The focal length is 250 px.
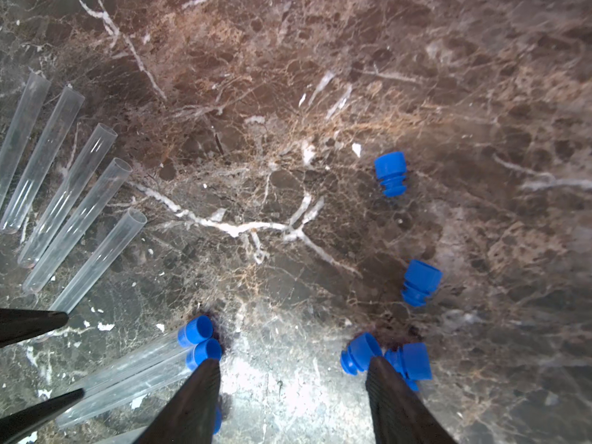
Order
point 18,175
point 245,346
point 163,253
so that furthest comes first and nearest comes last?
point 18,175 > point 163,253 > point 245,346

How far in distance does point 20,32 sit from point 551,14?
47.3cm

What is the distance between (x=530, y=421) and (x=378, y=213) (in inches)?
4.49

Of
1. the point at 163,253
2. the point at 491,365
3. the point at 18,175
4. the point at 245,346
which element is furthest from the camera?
the point at 18,175

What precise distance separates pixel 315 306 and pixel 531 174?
0.422 feet

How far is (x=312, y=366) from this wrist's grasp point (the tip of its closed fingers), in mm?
62

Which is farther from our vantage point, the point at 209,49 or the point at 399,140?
the point at 209,49

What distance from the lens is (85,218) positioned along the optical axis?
0.215m

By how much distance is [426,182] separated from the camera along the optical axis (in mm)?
140

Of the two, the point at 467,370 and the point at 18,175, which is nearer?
the point at 467,370

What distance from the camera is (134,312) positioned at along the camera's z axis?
0.190 meters

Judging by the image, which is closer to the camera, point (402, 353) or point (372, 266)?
point (402, 353)

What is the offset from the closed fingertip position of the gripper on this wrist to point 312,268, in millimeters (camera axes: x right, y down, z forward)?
(12, -26, 60)

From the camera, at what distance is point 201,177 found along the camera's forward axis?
18.5cm

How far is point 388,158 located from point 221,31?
161 mm

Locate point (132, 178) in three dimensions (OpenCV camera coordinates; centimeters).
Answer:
(-13.7, -3.3, 20.5)

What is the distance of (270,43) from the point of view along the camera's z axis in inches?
7.04

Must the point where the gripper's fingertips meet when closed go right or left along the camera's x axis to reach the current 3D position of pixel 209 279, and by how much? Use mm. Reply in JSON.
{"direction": "left", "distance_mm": 60}

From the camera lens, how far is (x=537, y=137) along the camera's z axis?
0.420 ft

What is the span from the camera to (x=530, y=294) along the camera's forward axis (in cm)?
12.2

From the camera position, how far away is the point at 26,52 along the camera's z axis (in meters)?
0.268

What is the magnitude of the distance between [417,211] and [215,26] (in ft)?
0.644

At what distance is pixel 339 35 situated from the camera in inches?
6.47

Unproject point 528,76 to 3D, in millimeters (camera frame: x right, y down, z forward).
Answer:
(119, -69, 132)

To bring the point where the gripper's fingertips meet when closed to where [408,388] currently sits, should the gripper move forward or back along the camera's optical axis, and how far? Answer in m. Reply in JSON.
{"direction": "back", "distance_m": 0.020}

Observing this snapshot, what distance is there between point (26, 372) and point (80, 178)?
17.6 cm

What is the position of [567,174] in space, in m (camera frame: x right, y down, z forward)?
(0.130, -0.021, 0.123)
